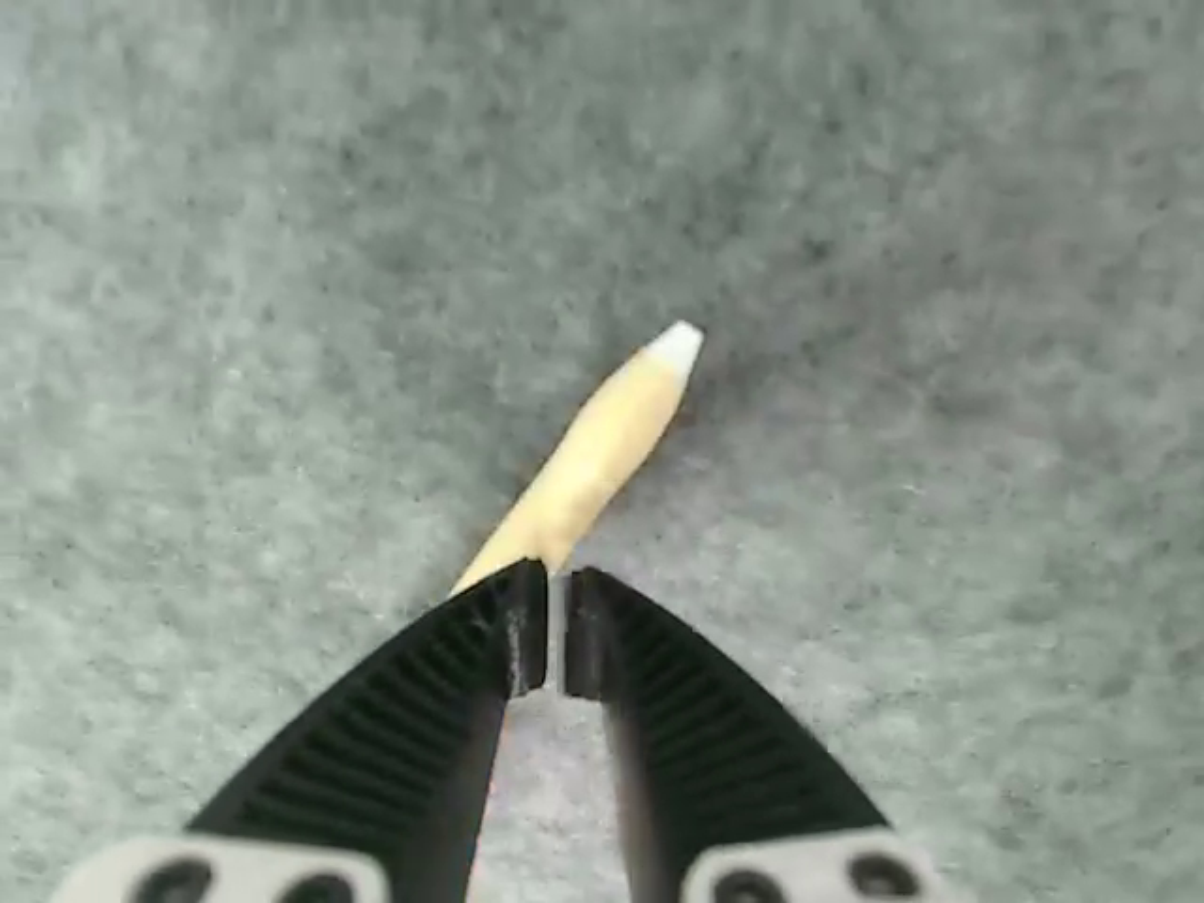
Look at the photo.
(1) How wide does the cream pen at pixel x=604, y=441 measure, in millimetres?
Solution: 12 mm
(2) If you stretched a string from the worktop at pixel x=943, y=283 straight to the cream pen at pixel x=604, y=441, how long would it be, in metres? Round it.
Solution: 0.05 m
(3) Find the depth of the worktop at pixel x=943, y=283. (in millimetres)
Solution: 117 mm
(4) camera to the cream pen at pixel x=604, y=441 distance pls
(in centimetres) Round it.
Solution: 12 cm
